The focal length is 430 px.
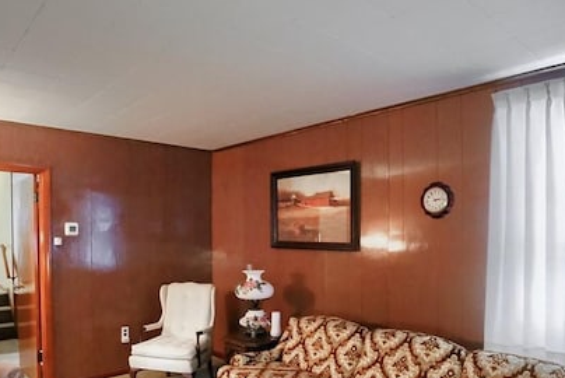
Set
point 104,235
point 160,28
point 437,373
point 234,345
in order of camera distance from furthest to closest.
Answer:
point 104,235 → point 234,345 → point 437,373 → point 160,28

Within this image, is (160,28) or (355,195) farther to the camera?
(355,195)

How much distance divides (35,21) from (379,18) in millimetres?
1596

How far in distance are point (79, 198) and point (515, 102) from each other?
3781mm

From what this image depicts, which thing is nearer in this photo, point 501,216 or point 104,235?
point 501,216

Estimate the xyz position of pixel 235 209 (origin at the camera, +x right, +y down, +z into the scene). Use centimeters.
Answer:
(-54, 24, 487)

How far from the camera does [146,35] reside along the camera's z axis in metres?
2.20

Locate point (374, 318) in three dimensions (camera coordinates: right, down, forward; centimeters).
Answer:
(75, 107, 346)

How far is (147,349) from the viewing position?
3.67 metres

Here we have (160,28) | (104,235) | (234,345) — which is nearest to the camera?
(160,28)

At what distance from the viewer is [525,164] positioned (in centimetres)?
270

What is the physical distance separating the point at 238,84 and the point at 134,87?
704mm

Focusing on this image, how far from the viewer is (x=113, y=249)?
434 cm

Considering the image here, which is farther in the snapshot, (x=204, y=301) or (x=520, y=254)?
(x=204, y=301)

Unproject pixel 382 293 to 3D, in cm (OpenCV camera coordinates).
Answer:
(80, 85, 341)

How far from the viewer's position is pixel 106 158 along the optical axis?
4374 mm

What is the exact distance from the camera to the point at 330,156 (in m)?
3.92

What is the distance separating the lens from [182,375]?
3669mm

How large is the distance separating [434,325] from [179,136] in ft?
9.84

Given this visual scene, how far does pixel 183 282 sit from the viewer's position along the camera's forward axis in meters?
4.83

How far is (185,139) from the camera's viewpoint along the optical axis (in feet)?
15.1

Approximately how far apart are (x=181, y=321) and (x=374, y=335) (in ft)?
6.71

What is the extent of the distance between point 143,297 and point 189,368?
3.94 feet
